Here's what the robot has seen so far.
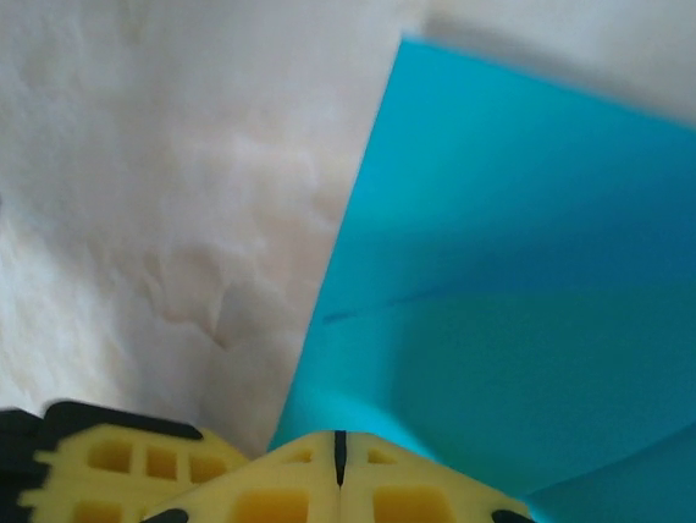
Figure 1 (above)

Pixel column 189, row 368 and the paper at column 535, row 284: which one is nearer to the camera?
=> paper at column 535, row 284
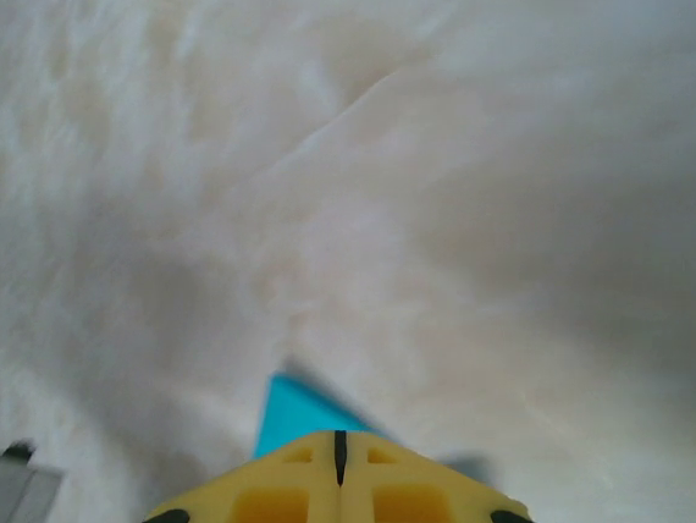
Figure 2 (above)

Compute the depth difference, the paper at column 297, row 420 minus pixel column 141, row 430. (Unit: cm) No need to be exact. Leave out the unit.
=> -8
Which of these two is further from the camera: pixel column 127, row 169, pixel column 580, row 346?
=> pixel column 127, row 169
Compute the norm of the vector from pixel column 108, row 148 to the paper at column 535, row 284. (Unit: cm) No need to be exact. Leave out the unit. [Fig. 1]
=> 14
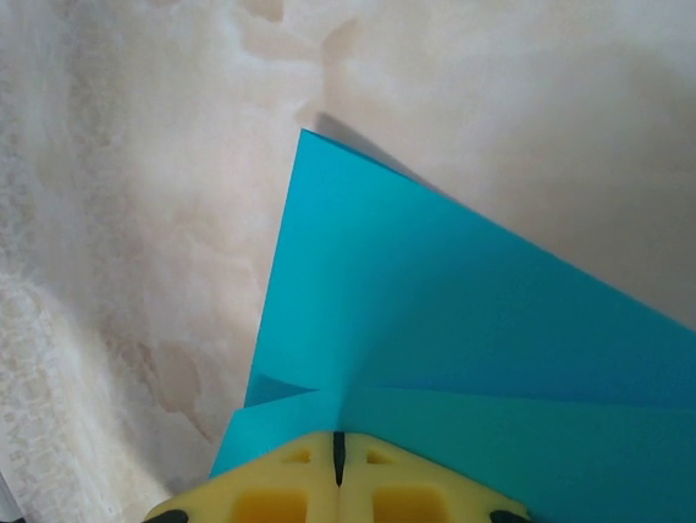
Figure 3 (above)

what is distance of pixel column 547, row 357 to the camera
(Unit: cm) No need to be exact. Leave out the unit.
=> 6
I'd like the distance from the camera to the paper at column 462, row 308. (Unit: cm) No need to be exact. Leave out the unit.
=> 7
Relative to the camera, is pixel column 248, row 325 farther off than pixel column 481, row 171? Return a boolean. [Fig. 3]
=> True
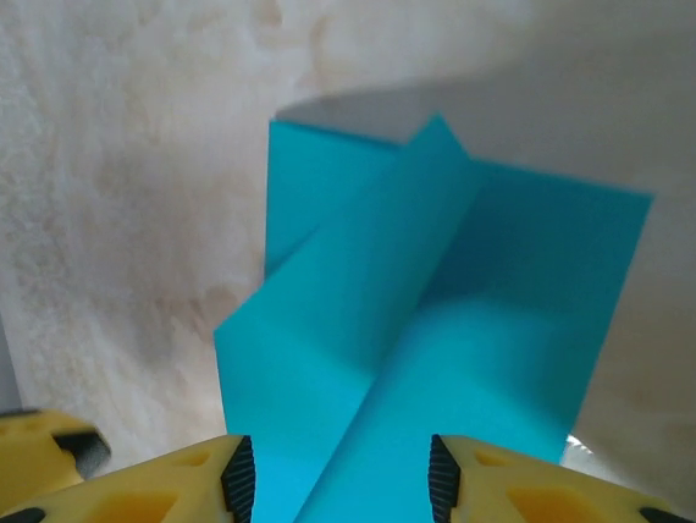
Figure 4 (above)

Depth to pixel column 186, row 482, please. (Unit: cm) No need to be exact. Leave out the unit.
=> 7
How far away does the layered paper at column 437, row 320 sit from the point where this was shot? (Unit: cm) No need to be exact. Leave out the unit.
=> 11
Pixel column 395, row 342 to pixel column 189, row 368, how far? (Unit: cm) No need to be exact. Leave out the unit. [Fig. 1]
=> 8
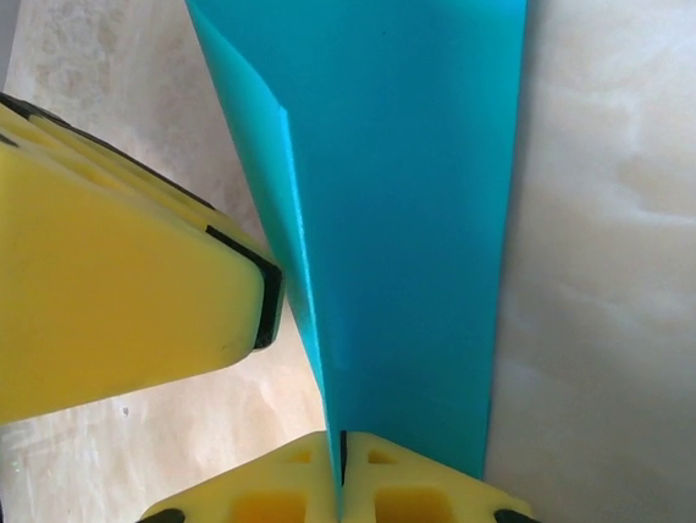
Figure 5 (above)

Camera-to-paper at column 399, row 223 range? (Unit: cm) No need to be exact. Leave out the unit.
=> 9
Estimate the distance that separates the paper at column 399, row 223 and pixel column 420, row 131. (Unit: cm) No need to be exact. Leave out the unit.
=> 2
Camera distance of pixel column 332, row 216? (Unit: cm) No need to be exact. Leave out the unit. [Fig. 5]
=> 10
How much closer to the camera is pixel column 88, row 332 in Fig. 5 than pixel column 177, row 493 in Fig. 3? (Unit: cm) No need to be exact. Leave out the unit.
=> 10
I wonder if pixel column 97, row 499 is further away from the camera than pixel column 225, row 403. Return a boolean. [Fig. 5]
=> True
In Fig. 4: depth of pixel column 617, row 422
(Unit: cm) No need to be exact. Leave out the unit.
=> 9
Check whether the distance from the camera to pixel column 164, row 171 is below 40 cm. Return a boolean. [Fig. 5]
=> True
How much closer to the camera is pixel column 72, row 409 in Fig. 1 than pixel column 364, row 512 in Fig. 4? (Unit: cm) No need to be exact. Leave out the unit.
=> 2
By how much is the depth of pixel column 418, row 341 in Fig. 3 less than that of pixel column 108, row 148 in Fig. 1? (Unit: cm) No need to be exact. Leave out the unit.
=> 9
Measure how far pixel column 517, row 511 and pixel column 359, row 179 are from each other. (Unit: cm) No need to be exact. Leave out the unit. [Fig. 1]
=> 7
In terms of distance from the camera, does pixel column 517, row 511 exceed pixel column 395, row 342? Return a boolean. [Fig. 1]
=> False
